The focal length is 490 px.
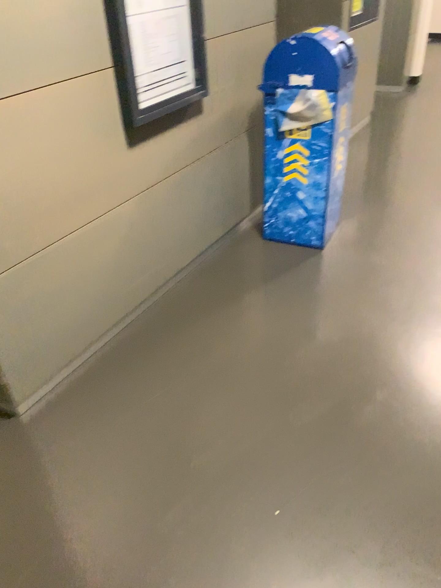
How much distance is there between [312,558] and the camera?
4.48 feet

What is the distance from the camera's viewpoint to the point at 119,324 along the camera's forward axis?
2.24 meters

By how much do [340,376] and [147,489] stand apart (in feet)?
2.80

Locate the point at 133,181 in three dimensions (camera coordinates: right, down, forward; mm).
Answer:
(-363, -446, 2055)

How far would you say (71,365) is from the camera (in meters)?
2.01

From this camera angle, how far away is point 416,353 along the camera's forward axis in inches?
79.6

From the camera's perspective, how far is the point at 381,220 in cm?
303

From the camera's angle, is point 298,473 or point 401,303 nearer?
point 298,473

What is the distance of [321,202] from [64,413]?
5.49 ft

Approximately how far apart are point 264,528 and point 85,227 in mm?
1224

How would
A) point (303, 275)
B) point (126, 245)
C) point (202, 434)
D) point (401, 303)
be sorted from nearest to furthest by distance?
point (202, 434), point (126, 245), point (401, 303), point (303, 275)

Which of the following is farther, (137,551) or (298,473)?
(298,473)

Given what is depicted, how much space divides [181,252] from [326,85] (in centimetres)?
108

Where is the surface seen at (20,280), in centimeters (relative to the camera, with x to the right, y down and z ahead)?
(-69, -3, 169)

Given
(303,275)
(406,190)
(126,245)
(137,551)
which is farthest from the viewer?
(406,190)

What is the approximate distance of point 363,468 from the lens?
1.60 meters

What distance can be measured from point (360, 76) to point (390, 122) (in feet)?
2.31

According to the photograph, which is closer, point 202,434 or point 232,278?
point 202,434

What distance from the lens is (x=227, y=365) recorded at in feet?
6.64

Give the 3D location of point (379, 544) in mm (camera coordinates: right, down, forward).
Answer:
(453, 729, 1388)

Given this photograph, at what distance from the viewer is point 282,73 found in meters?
2.34

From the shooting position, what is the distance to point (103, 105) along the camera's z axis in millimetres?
1798

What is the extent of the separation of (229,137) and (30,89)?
1330mm
